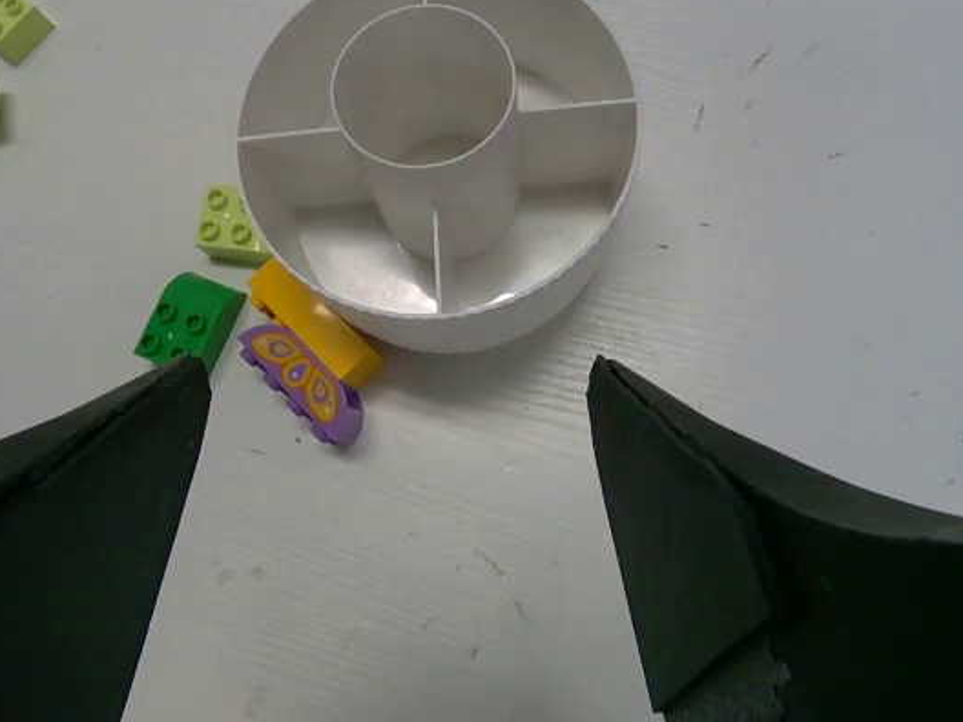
In the image, the sideways direction away from the lime brick at [232, 226] for the gripper is right.
Of the dark green brick at [188, 321] and the orange brick at [314, 325], the object with the larger distance to the gripper's fingertips is the dark green brick.
to line up with the gripper, the purple butterfly brick at [303, 383] should go in the frame to the right.
the on-screen vertical direction for getting the lime brick at [232, 226] to the purple butterfly brick at [303, 383] is down
